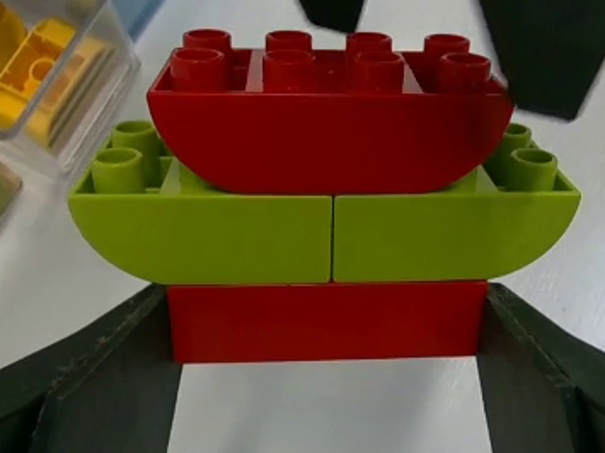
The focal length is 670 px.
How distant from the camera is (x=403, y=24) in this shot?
346 mm

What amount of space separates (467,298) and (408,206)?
2.7 cm

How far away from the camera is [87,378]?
0.319 feet

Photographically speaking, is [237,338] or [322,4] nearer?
[237,338]

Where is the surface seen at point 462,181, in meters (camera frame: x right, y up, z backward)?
(0.031, 0.009, -0.125)

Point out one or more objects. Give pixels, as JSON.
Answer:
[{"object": "clear bin", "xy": [65, 99]}]

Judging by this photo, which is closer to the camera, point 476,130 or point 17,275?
point 476,130

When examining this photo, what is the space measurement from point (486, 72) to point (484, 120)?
0.039ft

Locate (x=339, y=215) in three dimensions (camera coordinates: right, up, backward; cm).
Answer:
(0.7, 0.2, -12.2)

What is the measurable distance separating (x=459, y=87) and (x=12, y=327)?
266 mm

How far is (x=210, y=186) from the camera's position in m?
0.125

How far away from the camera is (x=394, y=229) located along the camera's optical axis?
12.4 centimetres

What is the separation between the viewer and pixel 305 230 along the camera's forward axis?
0.124 meters

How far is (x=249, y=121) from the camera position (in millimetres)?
113

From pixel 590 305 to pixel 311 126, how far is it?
0.242 metres

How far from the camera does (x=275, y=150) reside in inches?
4.55

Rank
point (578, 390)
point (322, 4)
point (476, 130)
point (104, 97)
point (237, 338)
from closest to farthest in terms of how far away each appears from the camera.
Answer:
point (578, 390) < point (476, 130) < point (237, 338) < point (322, 4) < point (104, 97)

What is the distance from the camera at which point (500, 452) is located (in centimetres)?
12.2
